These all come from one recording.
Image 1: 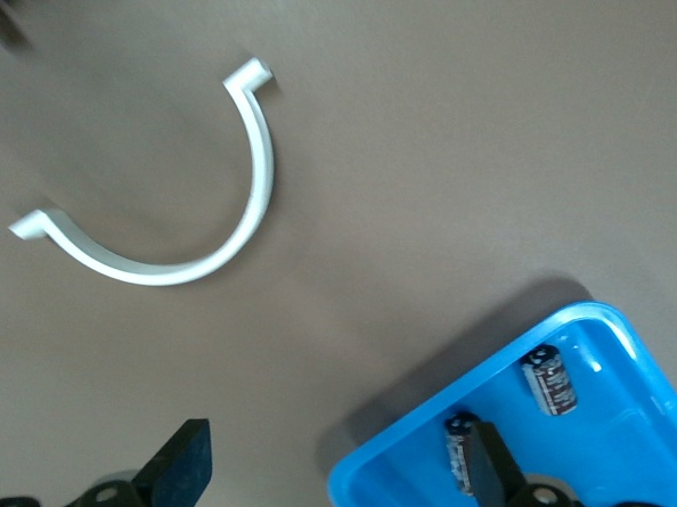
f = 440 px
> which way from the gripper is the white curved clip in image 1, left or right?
left
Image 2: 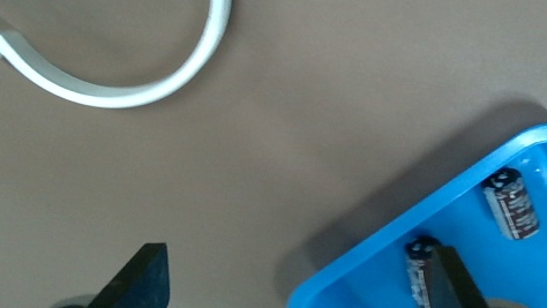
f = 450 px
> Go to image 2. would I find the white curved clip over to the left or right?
left
